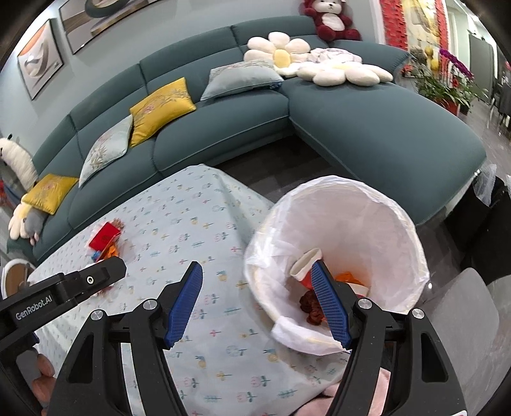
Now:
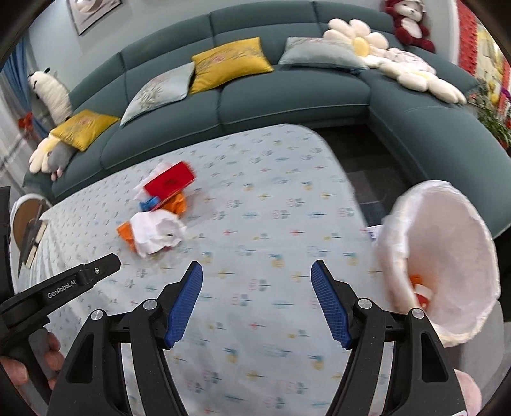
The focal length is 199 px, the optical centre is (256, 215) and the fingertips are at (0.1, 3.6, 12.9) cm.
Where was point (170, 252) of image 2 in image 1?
[111, 290]
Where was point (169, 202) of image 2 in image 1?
[106, 253]
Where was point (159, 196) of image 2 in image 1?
[100, 249]
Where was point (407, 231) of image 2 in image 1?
[278, 239]
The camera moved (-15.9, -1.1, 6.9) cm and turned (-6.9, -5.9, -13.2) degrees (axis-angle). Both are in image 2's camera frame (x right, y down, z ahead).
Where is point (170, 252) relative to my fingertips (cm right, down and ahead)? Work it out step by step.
In image 1: (111, 290)
Lens distortion: too large to triangulate
Depth ≈ 28.8 cm
Right of the camera ≈ -13.6 cm
Down from the camera ≈ 5.8 cm
Offset = (right, down, depth) - fingertips = (-13.6, 5.8, 28.8) - (0.1, 3.6, 12.9) = (-13.7, 2.2, 15.9) cm
Between the fingers? no
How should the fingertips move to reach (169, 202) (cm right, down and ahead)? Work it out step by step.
In image 1: (106, 253)
Lens distortion: too large to triangulate
Depth ≈ 31.4 cm
Right of the camera ≈ -14.8 cm
Down from the camera ≈ -2.2 cm
Offset = (right, down, depth) - fingertips = (-14.8, -2.2, 31.4) - (0.1, 3.6, 12.9) = (-14.9, -5.8, 18.5) cm
Between the fingers? no
